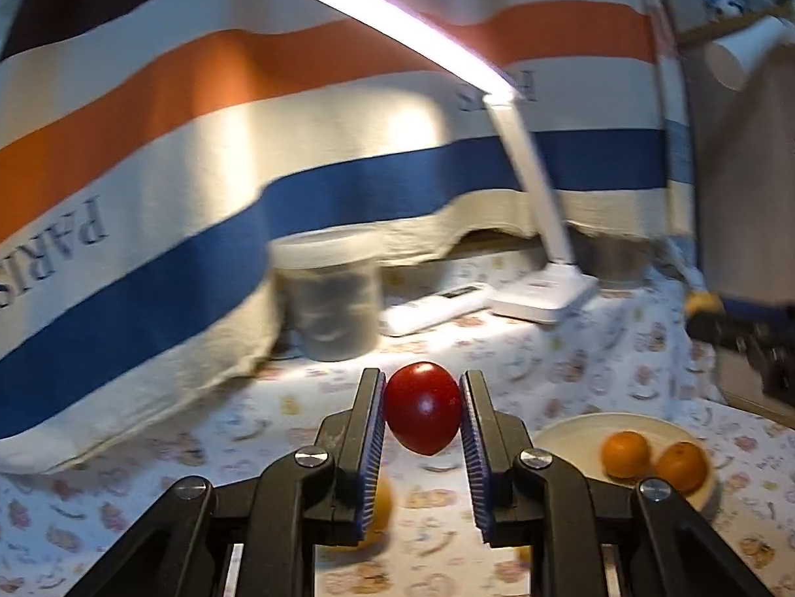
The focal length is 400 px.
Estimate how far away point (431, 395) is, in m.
0.11
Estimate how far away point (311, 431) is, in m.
0.32
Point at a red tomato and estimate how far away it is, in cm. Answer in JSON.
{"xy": [421, 396], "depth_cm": 11.0}
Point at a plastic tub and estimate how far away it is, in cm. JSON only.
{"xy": [330, 269], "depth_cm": 31.8}
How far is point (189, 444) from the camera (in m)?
0.29
